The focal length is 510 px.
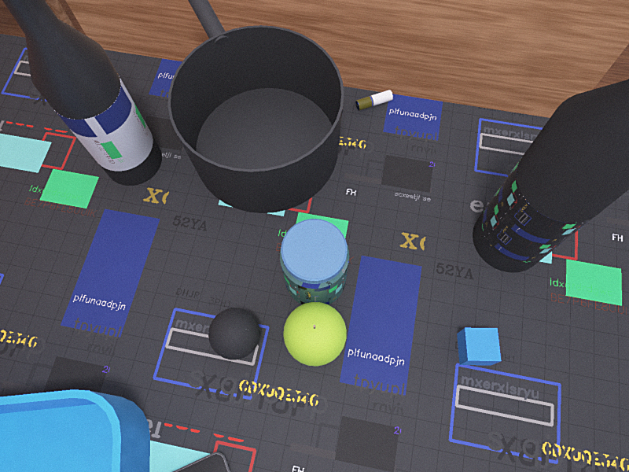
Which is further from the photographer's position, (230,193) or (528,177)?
(230,193)

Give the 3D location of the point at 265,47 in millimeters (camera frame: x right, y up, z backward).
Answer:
(-62, 238, -641)

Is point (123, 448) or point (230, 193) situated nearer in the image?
point (123, 448)

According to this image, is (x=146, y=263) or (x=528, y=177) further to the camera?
(x=146, y=263)

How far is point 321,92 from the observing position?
667 mm

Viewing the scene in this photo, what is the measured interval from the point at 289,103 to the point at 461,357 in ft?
1.314

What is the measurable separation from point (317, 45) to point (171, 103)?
0.184 meters

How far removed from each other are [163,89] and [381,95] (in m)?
0.309

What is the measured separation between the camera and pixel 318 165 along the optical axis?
59.0cm

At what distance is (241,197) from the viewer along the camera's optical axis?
0.608 m

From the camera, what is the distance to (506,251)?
22.27 inches

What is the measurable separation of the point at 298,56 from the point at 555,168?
355mm

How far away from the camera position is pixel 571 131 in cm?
39.7

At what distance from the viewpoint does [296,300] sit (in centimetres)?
59.4

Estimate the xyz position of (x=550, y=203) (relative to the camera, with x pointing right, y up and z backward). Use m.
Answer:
(0.211, 0.029, -0.452)

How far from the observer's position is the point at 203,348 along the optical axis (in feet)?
1.920

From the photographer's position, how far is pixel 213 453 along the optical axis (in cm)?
53.8

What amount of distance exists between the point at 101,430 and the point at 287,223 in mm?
315

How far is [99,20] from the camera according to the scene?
3.410 ft

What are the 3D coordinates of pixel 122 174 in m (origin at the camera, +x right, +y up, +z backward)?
(-0.241, 0.077, -0.635)

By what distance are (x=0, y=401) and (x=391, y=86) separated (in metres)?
0.868
